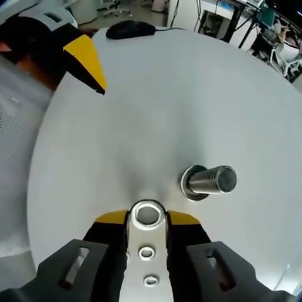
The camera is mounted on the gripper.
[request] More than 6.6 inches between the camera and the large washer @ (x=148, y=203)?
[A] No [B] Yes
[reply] A
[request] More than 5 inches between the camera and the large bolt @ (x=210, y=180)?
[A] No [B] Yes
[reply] A
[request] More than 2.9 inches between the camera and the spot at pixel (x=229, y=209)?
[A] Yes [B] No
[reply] A
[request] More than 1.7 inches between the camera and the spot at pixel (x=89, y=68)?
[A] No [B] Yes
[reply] B
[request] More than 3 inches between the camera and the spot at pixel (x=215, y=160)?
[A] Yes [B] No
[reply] A
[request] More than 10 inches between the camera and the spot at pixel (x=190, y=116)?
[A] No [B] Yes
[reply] A
